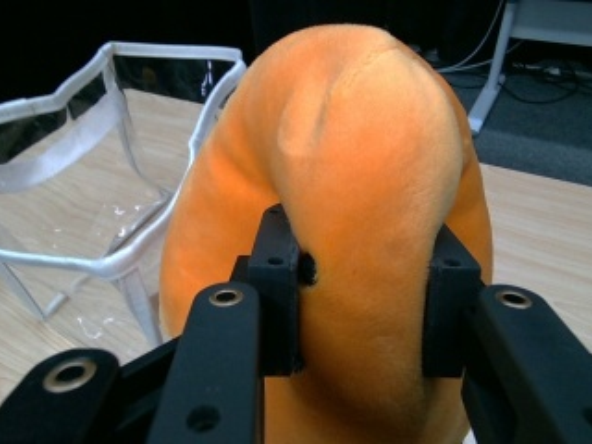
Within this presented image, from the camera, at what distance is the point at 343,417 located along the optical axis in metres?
0.085

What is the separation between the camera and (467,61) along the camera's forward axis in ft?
5.992

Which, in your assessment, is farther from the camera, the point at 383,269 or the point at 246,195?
the point at 246,195

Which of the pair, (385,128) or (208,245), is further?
(208,245)

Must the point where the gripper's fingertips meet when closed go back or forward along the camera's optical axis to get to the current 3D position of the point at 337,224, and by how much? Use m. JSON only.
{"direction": "back", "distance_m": 0.035}

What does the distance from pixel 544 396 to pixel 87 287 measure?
469 millimetres

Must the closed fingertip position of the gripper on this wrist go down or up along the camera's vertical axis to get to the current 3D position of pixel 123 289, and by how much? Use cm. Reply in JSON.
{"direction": "down", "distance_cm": 2.2}

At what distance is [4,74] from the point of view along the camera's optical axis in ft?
3.455

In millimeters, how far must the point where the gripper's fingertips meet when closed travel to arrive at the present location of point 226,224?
35

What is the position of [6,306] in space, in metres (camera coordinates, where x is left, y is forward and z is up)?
(0.309, 0.439, -0.090)

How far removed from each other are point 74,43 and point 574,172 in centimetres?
164.1

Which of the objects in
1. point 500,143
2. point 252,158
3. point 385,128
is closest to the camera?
point 385,128

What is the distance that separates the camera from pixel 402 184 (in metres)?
0.074

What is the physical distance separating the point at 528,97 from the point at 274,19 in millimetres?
1103

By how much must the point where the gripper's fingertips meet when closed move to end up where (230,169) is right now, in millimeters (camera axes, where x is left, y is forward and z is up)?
(32, 0, 23)

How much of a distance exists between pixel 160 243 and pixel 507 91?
189.9 centimetres

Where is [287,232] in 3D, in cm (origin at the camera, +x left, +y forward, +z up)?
(0.2, 9.0, -0.2)

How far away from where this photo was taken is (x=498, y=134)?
1519 mm

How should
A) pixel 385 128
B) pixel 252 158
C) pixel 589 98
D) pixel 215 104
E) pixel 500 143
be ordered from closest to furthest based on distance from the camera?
pixel 385 128
pixel 252 158
pixel 215 104
pixel 500 143
pixel 589 98

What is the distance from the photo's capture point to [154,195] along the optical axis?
1.732ft

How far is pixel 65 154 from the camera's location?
37.1cm

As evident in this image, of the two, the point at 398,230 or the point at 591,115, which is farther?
the point at 591,115

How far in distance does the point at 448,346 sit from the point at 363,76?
5.6 cm

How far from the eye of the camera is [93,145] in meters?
0.389

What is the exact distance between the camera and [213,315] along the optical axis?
0.223 ft

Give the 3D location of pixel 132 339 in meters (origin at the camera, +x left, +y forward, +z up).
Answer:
(0.155, 0.388, -0.112)

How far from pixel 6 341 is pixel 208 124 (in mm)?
333
